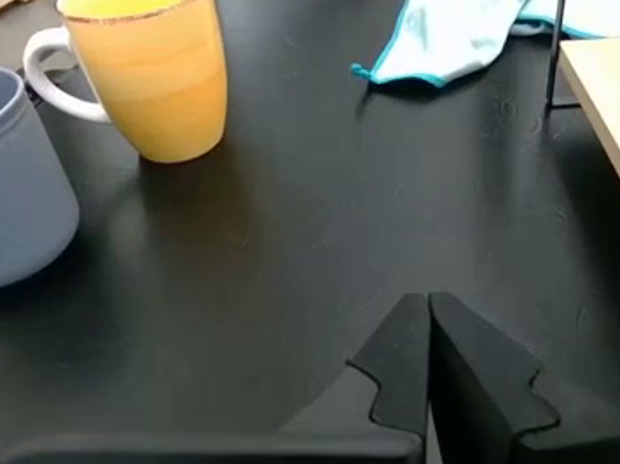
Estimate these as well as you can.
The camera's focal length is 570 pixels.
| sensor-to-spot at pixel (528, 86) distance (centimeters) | 39.6 |
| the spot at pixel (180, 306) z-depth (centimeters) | 28.6 |
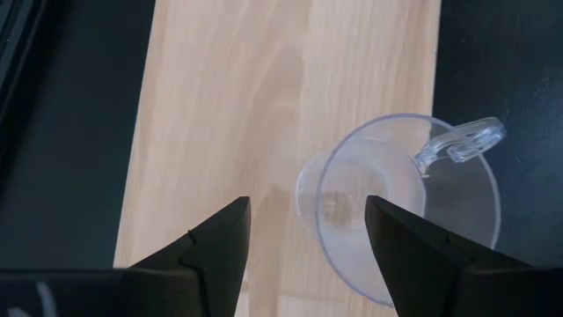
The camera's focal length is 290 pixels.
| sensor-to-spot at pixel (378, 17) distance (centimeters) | 19.1 |
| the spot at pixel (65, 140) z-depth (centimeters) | 21.9 |
